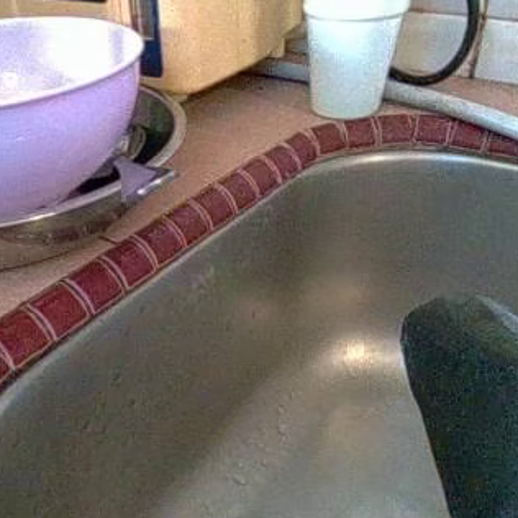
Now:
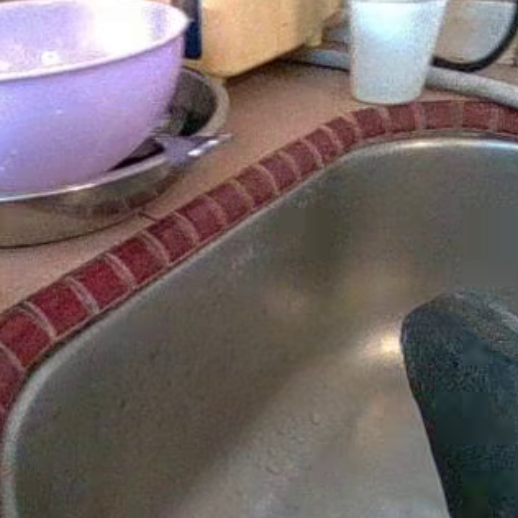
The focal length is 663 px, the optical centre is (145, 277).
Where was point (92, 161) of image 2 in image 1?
[52, 186]
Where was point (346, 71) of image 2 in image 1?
[307, 85]
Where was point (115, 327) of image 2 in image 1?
[75, 352]
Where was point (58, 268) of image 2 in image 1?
[16, 295]
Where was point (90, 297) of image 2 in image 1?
[49, 324]
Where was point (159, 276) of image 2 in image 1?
[119, 299]
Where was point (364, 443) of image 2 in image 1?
[329, 452]
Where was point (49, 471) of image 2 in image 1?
[10, 499]
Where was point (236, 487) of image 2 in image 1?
[203, 501]
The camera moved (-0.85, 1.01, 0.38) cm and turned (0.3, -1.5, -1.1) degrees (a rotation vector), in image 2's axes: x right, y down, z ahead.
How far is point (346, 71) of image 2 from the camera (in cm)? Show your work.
Match in image 1: (307, 85)
Lens distortion: small
With the camera's turn undone = (307, 85) rotated by (-0.3, 1.5, 1.1) degrees = (329, 91)
Disparity in y = 91 - 71 = 20 px
Pixels from centre = 91 - 277 = -186 px
Depth = (focal length * move down - pixels from centre * move ahead) / disparity = (663 * 1.01 - (-186) * 0.38) / 20 = (669.63 - (-70.68)) / 20 = 740.31 / 20 = 37.0 cm
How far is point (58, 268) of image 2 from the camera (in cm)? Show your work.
Match in image 1: (16, 295)
Lens distortion: small
With the camera's turn undone = (16, 295) rotated by (-0.3, 1.5, 1.1) degrees = (34, 296)
Disparity in y = 296 - 268 = 28 px
Pixels from centre = 296 - 277 = 19 px
Depth = (focal length * move down - pixels from centre * move ahead) / disparity = (663 * 1.01 - 19 * 0.38) / 28 = (669.63 - 7.22) / 28 = 662.41 / 28 = 23.7 cm
